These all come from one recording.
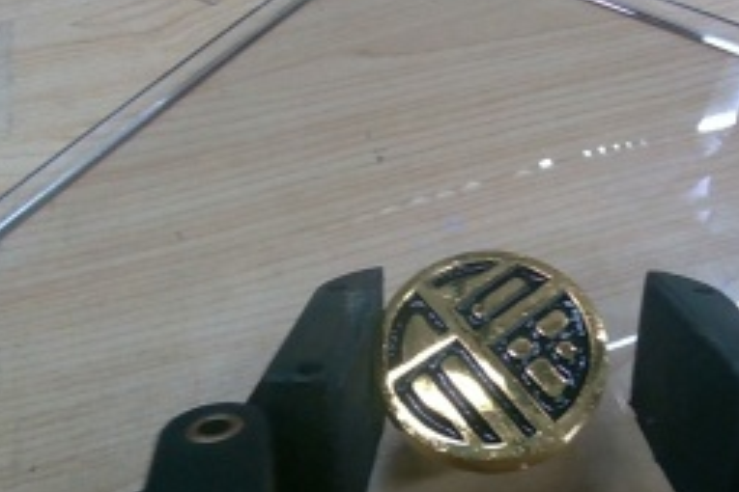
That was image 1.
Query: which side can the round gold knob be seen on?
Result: right
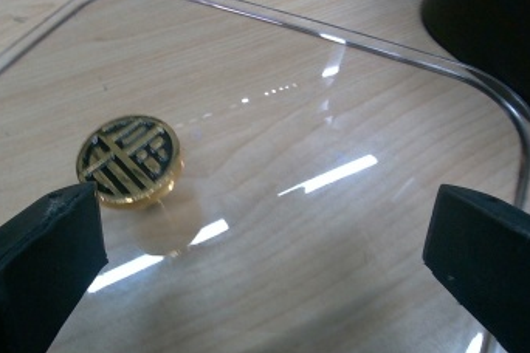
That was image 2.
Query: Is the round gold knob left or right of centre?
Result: left
